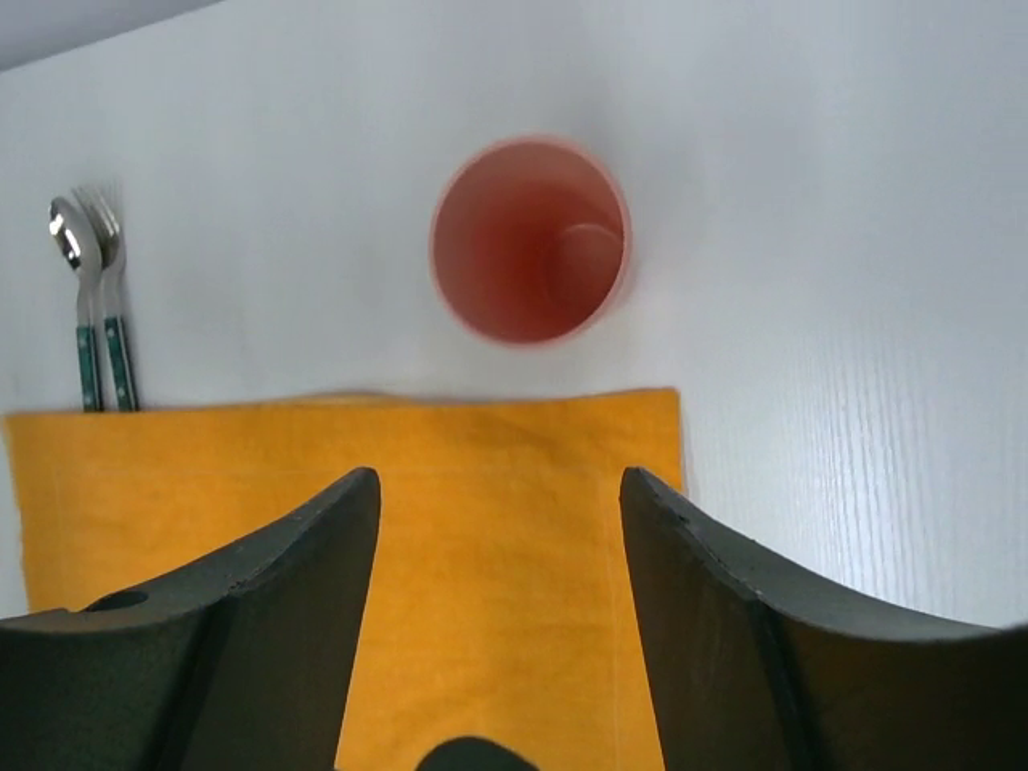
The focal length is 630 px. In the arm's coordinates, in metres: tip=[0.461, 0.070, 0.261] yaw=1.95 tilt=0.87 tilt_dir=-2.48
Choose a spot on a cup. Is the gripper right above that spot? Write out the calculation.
Cup: pixel (530, 225)
Where the gripper would land: (628, 406)
Offset right in the image ≈ -0.048 m
Offset up in the image ≈ 0.100 m
Image right, in the arm's axes = (cos(yaw), sin(yaw)) = (cos(1.95), sin(1.95)) = (-0.370, 0.929)
Image up, in the arm's axes = (-sin(yaw), cos(yaw)) = (-0.929, -0.370)
Move = offset right × image right + offset up × image up = -0.048 × (-0.370, 0.929) + 0.100 × (-0.929, -0.370) = (-0.075, -0.082) m
New position = tip + move = (0.461, 0.070) + (-0.075, -0.082) = (0.386, -0.012) m
Distance to move = √((-0.075)² + (-0.082)²) = 0.111 m
Lined up (within 0.02 m)? 0.111 ≥ 0.02, so no
